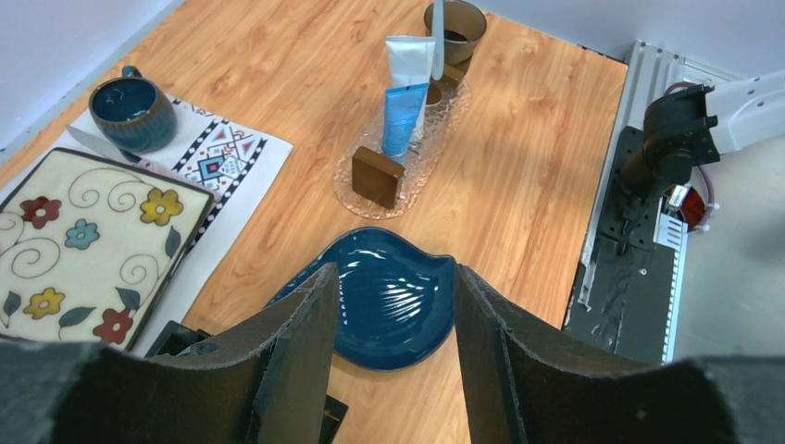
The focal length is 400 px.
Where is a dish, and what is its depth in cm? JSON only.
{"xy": [396, 316], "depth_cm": 43.4}
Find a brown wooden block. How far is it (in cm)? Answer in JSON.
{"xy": [377, 171], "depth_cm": 45.0}
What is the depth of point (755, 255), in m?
0.53
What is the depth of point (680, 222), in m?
0.55
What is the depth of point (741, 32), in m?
0.64
